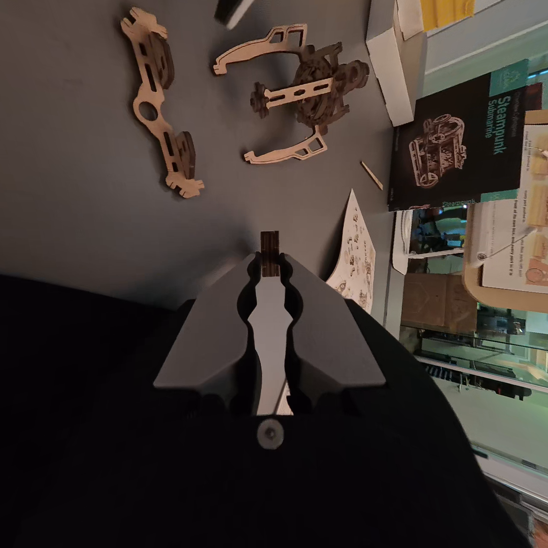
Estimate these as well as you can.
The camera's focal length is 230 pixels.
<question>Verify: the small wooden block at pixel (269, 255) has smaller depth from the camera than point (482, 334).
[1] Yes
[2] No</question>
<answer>1</answer>
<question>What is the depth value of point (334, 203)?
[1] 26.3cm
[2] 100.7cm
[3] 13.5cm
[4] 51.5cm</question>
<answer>1</answer>
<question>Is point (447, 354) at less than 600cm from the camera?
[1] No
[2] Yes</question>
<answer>2</answer>
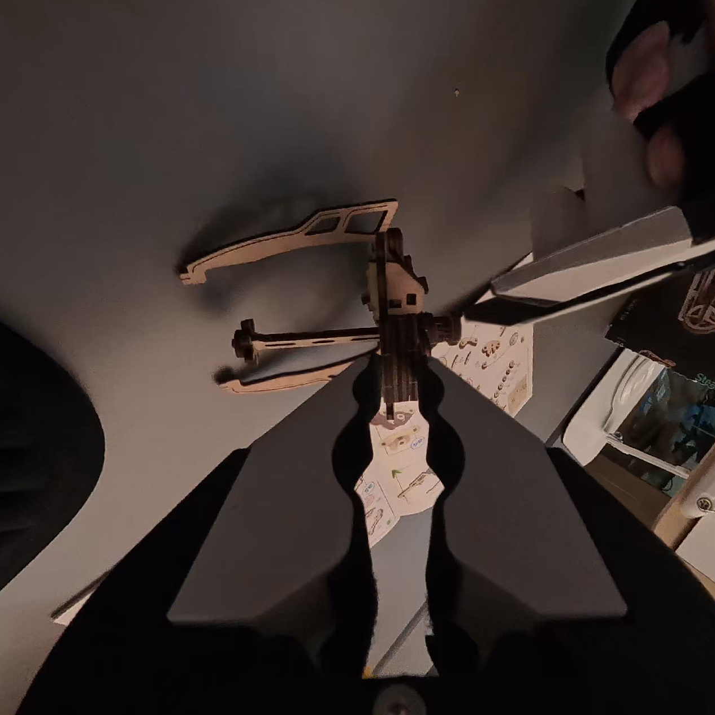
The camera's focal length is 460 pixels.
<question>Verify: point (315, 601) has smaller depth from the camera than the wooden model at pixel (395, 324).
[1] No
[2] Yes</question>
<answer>2</answer>
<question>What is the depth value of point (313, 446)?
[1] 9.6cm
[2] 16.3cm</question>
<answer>1</answer>
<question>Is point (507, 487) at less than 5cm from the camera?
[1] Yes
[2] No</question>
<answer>2</answer>
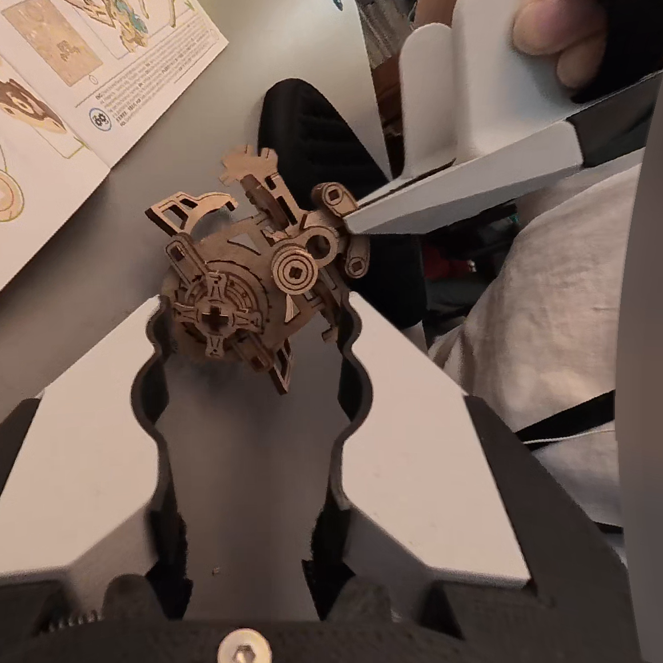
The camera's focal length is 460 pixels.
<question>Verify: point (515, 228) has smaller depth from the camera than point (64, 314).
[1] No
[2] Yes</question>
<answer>1</answer>
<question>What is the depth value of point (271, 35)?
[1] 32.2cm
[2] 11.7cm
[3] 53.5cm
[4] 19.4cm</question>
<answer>1</answer>
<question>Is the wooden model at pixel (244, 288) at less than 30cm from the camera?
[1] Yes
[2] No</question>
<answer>1</answer>
